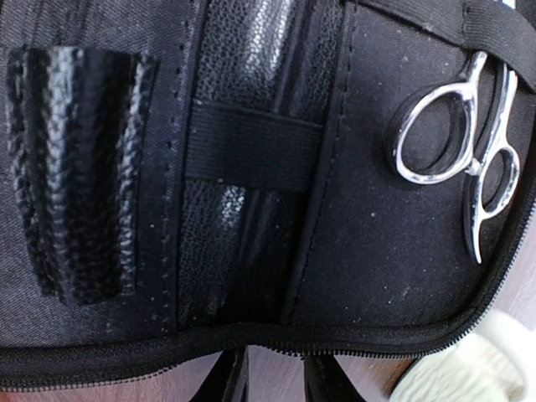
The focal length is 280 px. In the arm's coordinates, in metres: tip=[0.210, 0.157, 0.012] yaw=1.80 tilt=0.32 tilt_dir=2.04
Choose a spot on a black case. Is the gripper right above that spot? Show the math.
Black case: at (306, 251)
Where the gripper would land: (271, 340)
Error right in the image ≈ 0.008 m
Error up in the image ≈ 0.042 m
Image right, in the arm's axes = (cos(yaw), sin(yaw)) = (cos(1.80), sin(1.80)) = (-0.227, 0.974)
Image up, in the arm's axes = (-sin(yaw), cos(yaw)) = (-0.974, -0.227)
Move = error right × image right + error up × image up = 0.008 × (-0.227, 0.974) + 0.042 × (-0.974, -0.227) = (-0.043, -0.002) m
Goal = tip + move = (0.210, 0.157) + (-0.043, -0.002) = (0.167, 0.155) m
Distance to move = √((-0.043)² + (-0.002)²) = 0.043 m
Lined up (within 0.02 m)? 0.043 ≥ 0.02, so no
